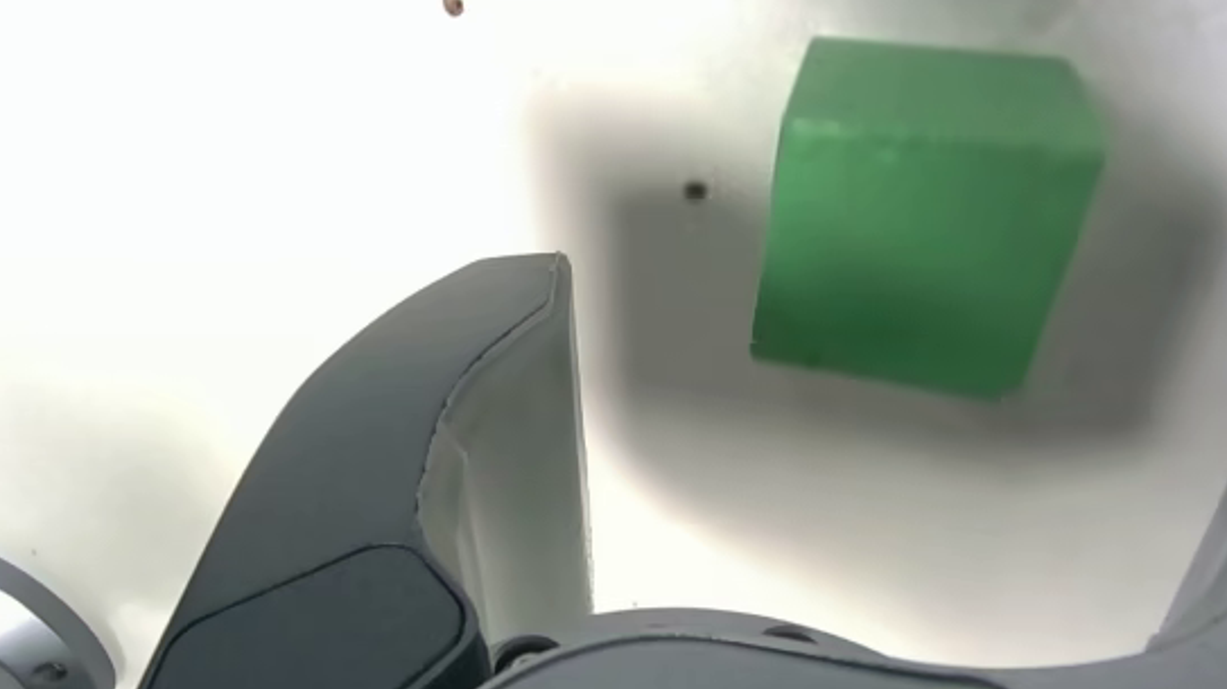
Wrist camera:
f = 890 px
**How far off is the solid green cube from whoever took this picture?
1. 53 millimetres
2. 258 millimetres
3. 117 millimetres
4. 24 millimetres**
3

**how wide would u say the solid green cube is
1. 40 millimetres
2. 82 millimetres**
1

